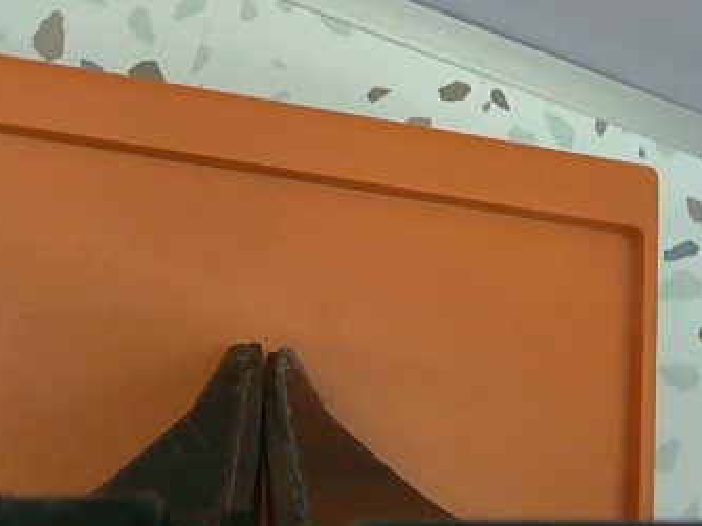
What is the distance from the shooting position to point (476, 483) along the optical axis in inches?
6.10

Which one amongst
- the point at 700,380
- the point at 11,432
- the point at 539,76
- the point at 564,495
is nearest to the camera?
the point at 11,432

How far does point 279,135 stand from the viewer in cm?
15.9

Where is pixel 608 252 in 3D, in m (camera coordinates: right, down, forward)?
(0.051, -0.002, 0.171)

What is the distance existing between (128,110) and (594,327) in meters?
0.10

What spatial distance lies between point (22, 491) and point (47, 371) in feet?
0.07

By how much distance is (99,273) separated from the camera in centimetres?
14.8

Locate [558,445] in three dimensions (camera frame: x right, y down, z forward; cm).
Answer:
(3.9, 3.5, 16.0)

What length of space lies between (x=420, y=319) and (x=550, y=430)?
32mm

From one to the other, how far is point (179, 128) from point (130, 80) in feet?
0.04

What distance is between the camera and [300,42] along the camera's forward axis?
329mm

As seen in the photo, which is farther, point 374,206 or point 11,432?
point 374,206

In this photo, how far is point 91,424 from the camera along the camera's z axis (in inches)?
5.59

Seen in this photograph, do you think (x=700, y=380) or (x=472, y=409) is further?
(x=700, y=380)

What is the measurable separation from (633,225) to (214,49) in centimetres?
20.0

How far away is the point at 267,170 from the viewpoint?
6.21 inches

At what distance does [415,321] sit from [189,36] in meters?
0.20

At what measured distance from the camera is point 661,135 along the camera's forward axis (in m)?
0.36

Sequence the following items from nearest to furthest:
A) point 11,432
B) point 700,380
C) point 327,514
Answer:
point 327,514
point 11,432
point 700,380

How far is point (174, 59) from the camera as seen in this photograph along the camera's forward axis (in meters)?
0.32

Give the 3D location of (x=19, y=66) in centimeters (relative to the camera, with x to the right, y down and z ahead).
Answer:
(-6.3, -3.7, 15.0)

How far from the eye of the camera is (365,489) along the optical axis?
0.08 m
